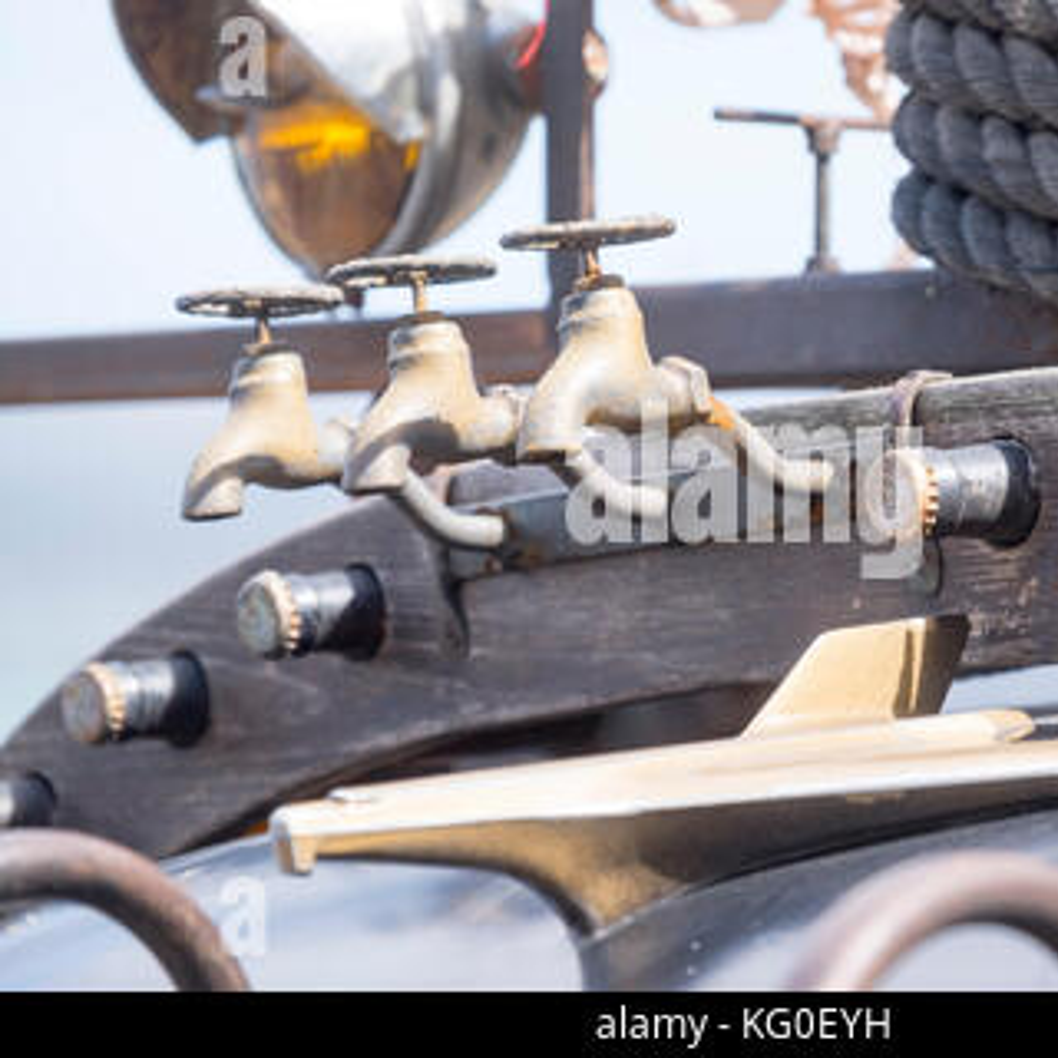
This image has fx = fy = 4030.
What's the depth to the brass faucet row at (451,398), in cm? 145.4
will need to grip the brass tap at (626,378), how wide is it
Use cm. 6.7
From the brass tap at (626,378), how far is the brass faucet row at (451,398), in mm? 68
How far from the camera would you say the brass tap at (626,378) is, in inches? 56.3
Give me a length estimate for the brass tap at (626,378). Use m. 0.133
